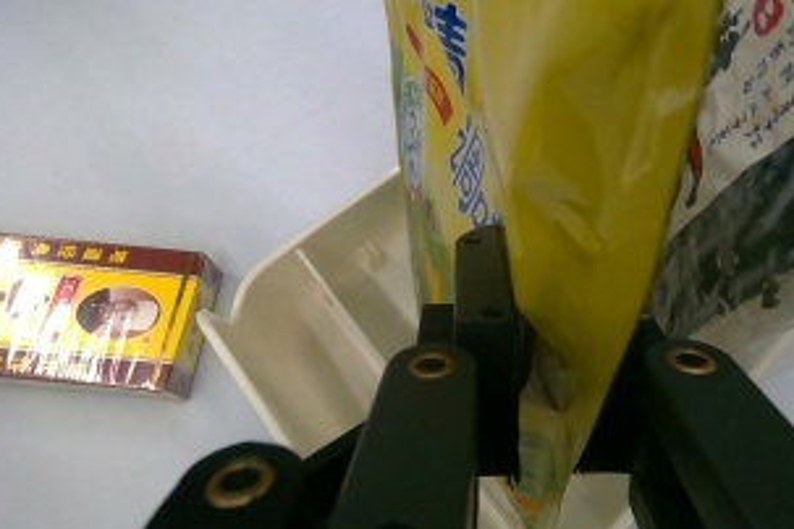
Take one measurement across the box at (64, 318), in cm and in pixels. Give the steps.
Actual size ≈ 5.8 cm
Edge pixels: (59, 380), (72, 242)
Size in the image = √((72 - 59)² + (380 - 242)²) = 139 px
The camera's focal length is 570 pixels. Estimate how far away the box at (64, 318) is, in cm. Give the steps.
Distance from the camera = focal length × actual size / size in the image = 570 × 5.8 / 139 = 23.8 cm
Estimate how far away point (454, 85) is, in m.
0.11
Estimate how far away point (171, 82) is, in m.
0.31
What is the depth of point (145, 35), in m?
0.32
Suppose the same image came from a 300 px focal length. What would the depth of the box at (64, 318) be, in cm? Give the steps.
Distance from the camera = focal length × actual size / size in the image = 300 × 5.8 / 139 = 12.5 cm
